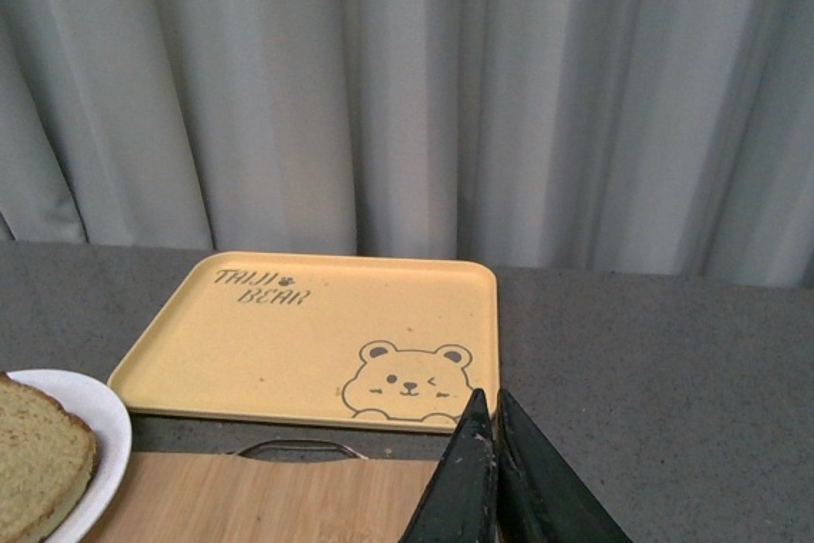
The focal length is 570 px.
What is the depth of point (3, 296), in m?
0.575
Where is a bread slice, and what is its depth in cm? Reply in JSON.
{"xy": [33, 449], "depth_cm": 33.6}
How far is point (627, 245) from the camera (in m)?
0.616
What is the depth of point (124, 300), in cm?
56.9
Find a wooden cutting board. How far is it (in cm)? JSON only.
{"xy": [202, 533], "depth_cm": 33.8}
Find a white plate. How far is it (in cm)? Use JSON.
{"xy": [83, 395], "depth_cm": 40.7}
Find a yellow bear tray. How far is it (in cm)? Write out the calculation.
Location: (283, 337)
Endpoints: (144, 332), (496, 349)
Span in the image = √((496 − 144)² + (349 − 332)²) = 352 px
Real span ≈ 31.5 cm
Depth = focal length × real span / span in the image = 570 × 31.5 / 352 = 51.0 cm
